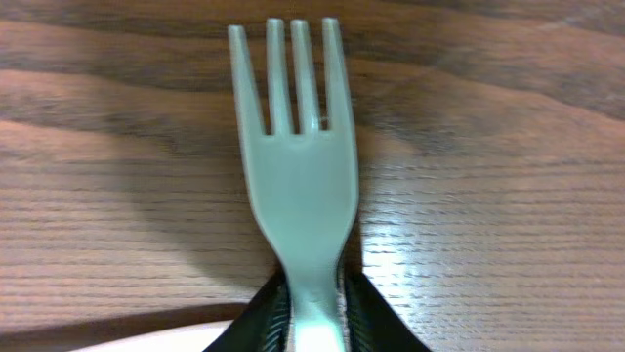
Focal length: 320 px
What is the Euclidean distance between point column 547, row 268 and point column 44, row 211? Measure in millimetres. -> 144 mm.
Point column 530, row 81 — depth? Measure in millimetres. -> 72 mm.
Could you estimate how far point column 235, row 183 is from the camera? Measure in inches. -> 3.2 in.
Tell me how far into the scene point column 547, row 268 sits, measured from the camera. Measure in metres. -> 0.096 m.
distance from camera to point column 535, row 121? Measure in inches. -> 3.0 in.
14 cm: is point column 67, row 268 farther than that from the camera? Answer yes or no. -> No.
